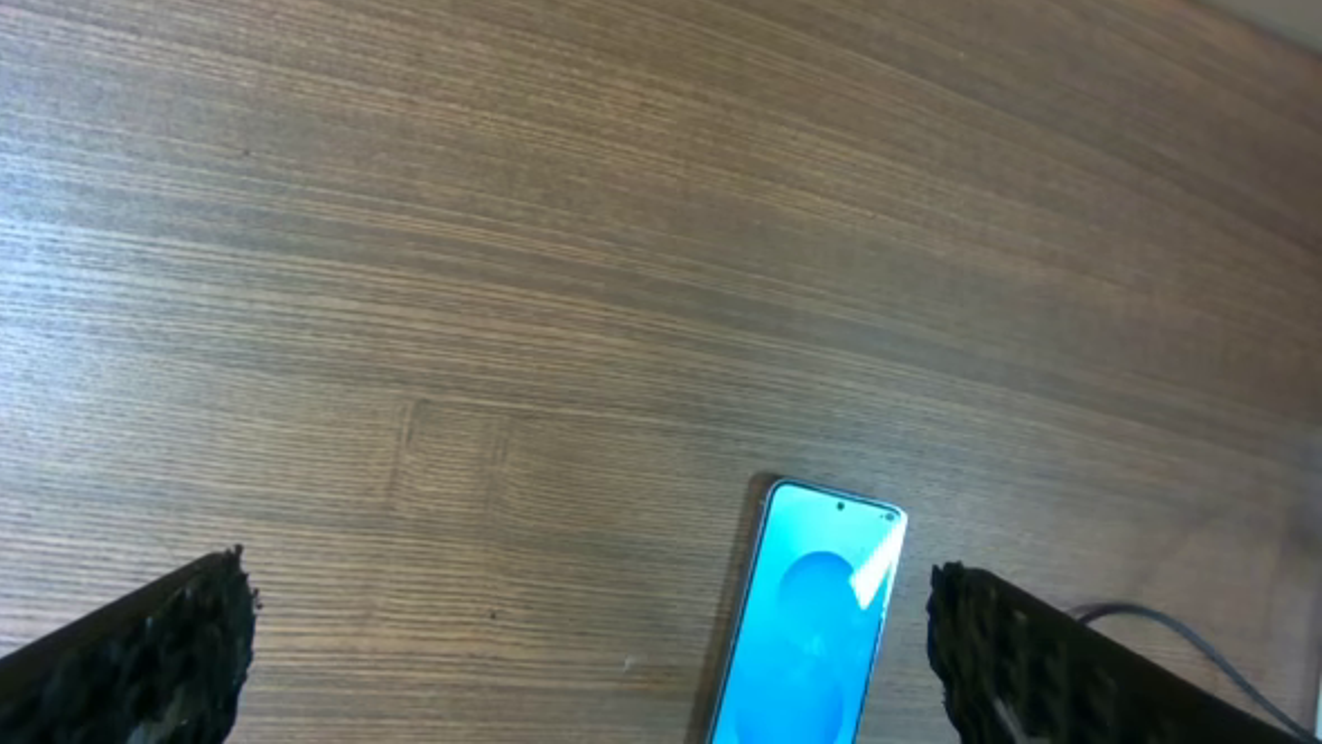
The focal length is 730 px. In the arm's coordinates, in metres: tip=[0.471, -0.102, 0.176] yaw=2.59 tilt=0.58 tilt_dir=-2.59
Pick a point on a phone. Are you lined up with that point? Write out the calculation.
Phone: at (812, 612)
Where the gripper would land: (460, 457)
Offset right in the picture ~ 0.150 m
Offset up in the picture ~ -0.068 m
Picture right, in the arm's axes = (cos(yaw), sin(yaw)) = (cos(2.59), sin(2.59)) = (-0.852, 0.524)
Picture up, in the arm's axes = (-sin(yaw), cos(yaw)) = (-0.524, -0.852)
Move = offset right * picture right + offset up * picture up = 0.150 * (-0.852, 0.524) + (-0.068) * (-0.524, -0.852) = (-0.092, 0.137) m
Target = tip + move = (0.471, -0.102) + (-0.092, 0.137) = (0.379, 0.035) m
Distance to move = sqrt((-0.092)**2 + 0.137**2) = 0.165 m
Lined up (within 0.02 m)? 0.165 >= 0.02, so no
